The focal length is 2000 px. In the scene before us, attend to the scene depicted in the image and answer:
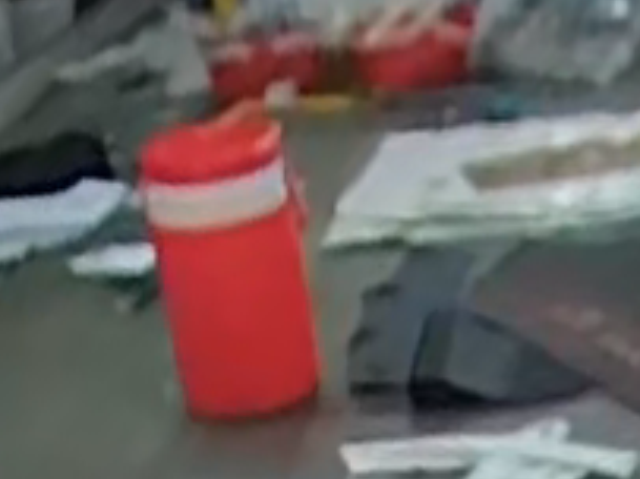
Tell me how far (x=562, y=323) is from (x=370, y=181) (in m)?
0.360

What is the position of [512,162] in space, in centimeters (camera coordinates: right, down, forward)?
(21.1, -8.5, 219.5)

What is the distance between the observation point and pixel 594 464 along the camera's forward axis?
5.037ft

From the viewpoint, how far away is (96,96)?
261.3 centimetres

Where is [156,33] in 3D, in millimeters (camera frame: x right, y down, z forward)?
(-212, -267, 2610)

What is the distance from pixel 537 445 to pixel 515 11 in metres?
1.042

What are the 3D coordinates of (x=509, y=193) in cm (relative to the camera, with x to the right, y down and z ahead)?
(19.7, -4.8, 207.5)

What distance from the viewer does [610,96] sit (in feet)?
7.726

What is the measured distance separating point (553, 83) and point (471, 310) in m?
0.632

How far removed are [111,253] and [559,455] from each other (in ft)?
2.233

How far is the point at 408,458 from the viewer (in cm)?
156.4

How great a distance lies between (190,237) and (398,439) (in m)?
0.314

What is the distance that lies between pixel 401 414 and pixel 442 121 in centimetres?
70.6

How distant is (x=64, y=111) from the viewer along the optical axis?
2.624 meters

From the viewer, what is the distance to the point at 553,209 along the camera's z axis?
201.6cm

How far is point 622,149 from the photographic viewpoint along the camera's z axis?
220.0cm

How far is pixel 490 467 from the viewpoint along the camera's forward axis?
1547mm

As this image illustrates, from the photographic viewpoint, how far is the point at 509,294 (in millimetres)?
1870
